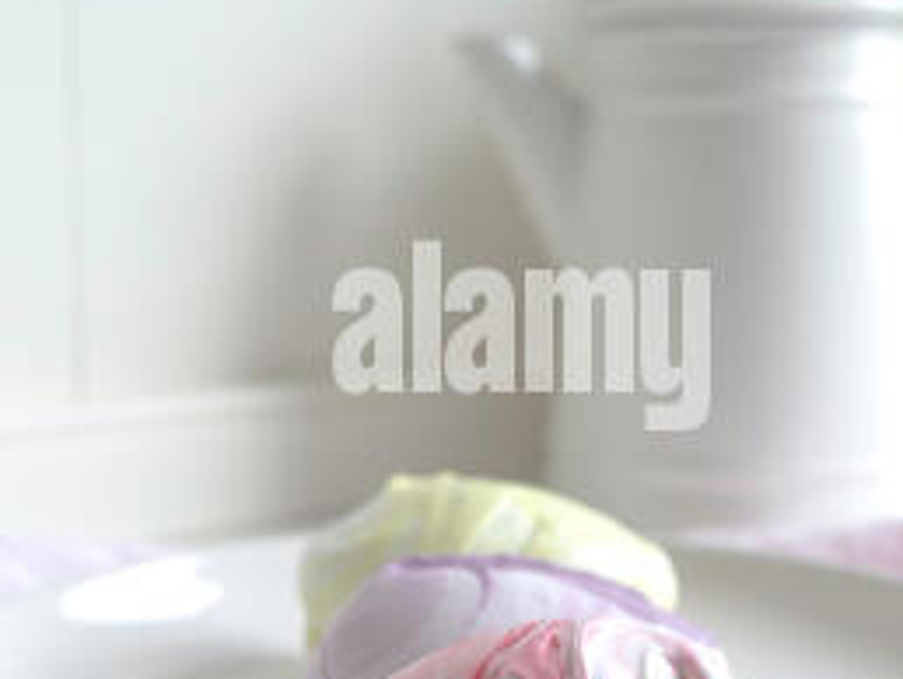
Relative to the camera, the coffee pot spout at [533, 127] sits at a depth of 90.2 cm.
The direct distance between the coffee pot spout at [533, 127] and pixel [176, 495] works out to 16.3 cm.
As the crow flies, pixel [554, 152] to pixel [152, 26] is 13.0 cm.
The z-distance from the camera to pixel [407, 127] is 96.8 cm.
